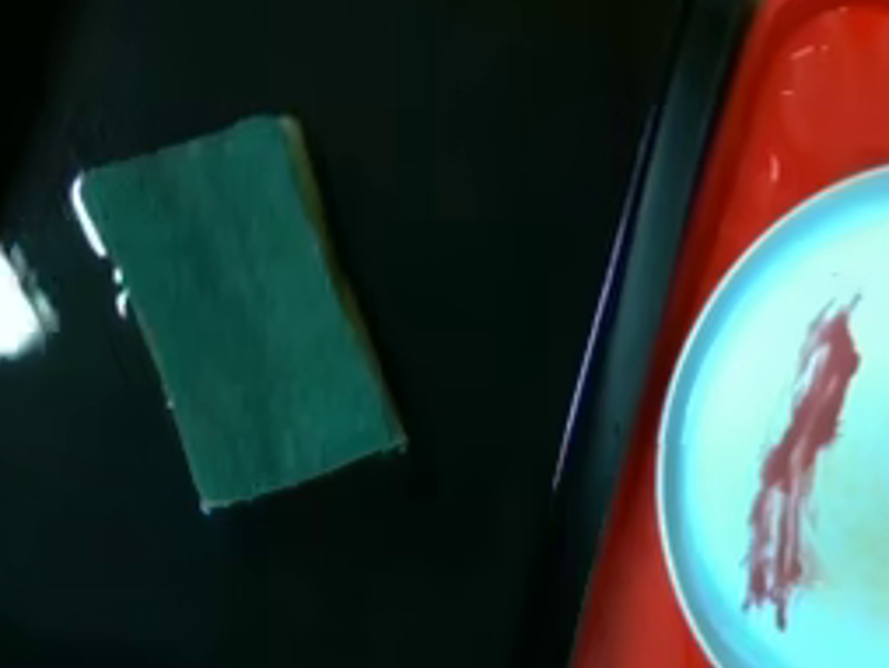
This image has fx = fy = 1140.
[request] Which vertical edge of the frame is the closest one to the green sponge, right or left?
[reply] left
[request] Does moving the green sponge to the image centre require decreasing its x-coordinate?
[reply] no
